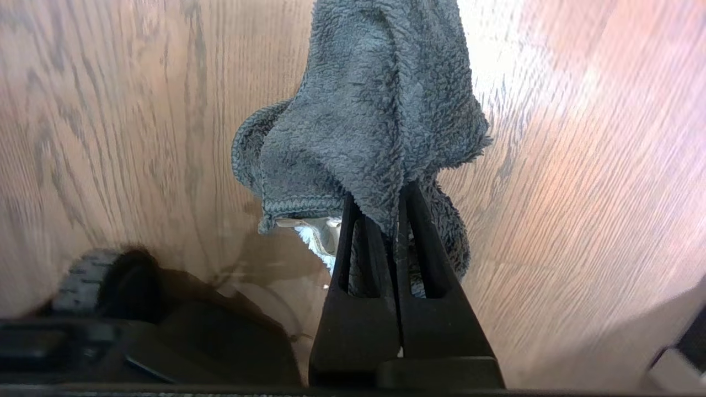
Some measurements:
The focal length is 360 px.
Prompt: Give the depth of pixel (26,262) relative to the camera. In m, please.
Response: 0.550 metres

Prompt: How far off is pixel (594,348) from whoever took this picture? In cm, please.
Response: 59.1 centimetres

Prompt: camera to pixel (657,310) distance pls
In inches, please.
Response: 21.9 inches

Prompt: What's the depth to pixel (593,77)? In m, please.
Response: 0.414 metres

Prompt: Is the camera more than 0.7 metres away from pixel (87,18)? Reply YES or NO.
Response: NO

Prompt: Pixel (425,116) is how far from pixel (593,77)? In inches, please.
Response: 16.8 inches

